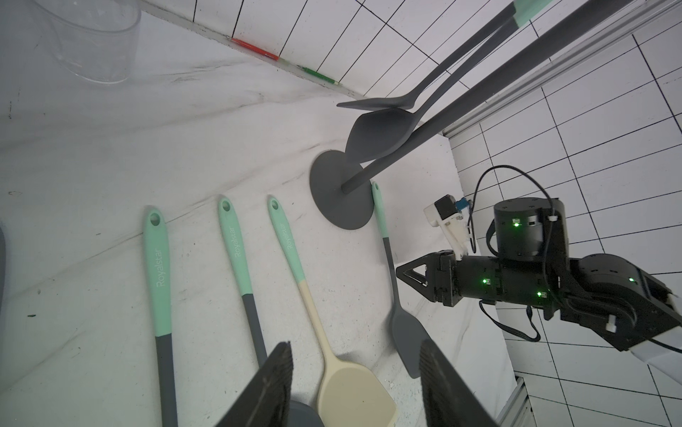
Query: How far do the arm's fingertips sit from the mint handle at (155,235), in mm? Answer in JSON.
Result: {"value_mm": 242}
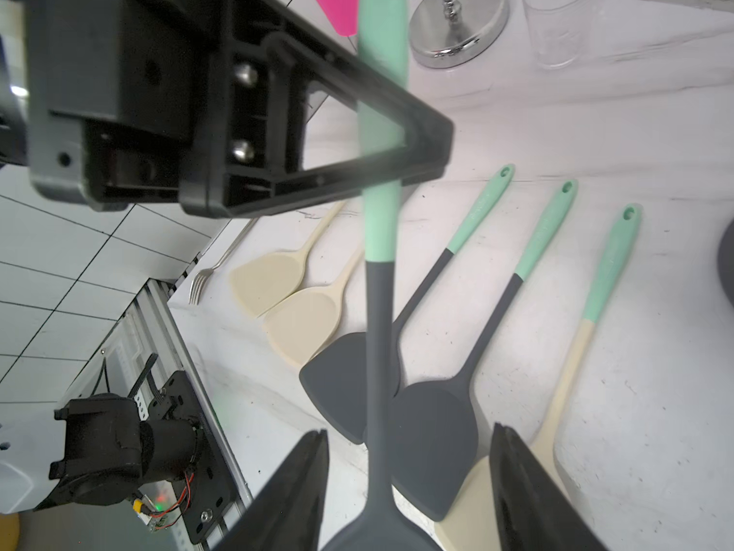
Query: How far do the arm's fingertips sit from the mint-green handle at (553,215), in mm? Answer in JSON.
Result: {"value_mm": 296}
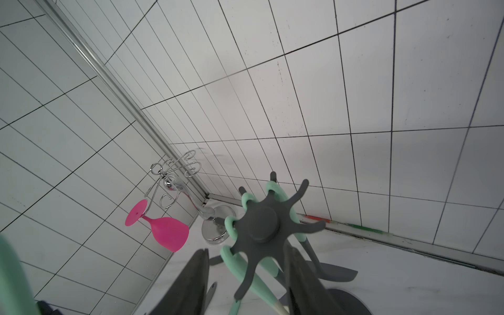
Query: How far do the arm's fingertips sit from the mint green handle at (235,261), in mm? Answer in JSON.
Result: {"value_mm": 56}
